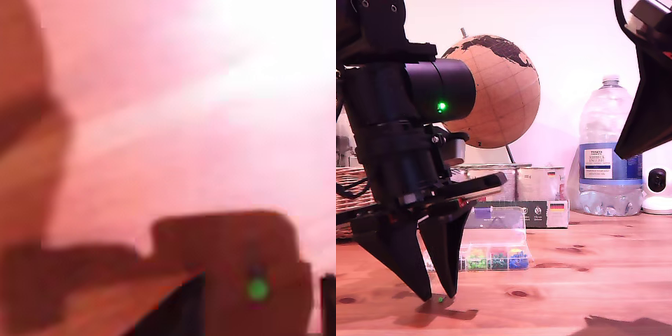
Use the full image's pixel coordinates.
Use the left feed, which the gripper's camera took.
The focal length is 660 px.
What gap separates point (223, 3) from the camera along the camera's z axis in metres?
0.12

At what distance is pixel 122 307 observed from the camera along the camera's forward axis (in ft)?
0.44

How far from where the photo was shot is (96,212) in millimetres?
130

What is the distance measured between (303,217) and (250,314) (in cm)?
2.3

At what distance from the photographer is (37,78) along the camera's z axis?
0.404ft

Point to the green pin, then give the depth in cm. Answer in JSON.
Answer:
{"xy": [257, 291], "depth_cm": 13.4}

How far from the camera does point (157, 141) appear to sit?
128 millimetres

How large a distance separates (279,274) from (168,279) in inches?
0.91

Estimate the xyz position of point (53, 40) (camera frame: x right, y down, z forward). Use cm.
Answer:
(-2.0, -2.3, 12.2)

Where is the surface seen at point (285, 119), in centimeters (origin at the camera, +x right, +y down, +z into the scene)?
(2.3, -1.0, 12.9)

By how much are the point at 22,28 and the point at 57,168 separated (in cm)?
2.6

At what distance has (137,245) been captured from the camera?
132 mm

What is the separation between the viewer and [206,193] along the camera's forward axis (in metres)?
0.13

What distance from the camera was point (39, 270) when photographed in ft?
0.43

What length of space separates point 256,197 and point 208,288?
2.1cm
